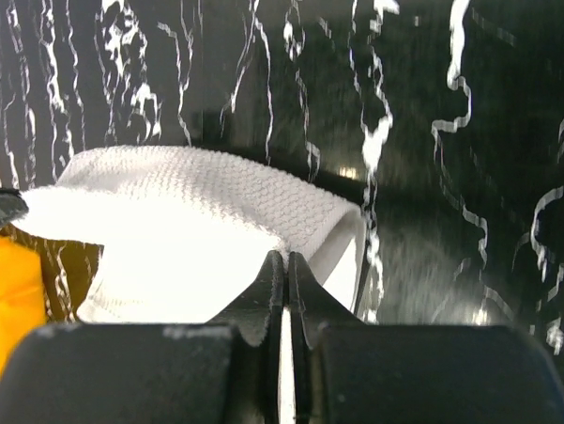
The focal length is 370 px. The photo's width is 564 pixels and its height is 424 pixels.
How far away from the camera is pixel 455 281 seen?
185mm

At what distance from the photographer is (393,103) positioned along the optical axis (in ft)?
0.616

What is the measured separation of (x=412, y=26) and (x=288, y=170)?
0.335ft

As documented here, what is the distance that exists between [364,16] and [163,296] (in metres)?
0.247

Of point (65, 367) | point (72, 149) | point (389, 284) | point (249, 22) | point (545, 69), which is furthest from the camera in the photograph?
point (72, 149)

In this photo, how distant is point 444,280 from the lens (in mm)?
188

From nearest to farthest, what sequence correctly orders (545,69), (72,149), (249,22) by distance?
1. (545,69)
2. (249,22)
3. (72,149)

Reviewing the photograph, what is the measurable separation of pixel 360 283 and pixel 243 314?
142 mm

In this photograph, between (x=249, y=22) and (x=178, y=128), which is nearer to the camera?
(x=249, y=22)

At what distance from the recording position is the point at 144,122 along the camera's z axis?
293mm

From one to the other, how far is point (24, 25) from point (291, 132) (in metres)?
0.325

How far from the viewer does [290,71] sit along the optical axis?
0.216 meters

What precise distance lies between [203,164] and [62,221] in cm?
10.0

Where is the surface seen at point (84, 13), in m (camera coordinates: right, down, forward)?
(-0.166, -0.167, 0.311)

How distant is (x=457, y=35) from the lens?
6.57 inches

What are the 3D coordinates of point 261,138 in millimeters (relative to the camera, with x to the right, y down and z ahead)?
(-13, -47, 235)

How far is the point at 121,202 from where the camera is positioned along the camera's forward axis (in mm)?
201

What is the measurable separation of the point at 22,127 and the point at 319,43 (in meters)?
0.360

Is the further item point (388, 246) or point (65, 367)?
point (388, 246)

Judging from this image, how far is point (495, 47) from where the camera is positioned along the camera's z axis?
16.0 centimetres

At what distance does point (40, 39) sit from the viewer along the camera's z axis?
353mm

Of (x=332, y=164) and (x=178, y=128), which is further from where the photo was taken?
(x=178, y=128)

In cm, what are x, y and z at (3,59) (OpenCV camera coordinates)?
(-29.9, -16.3, 39.8)
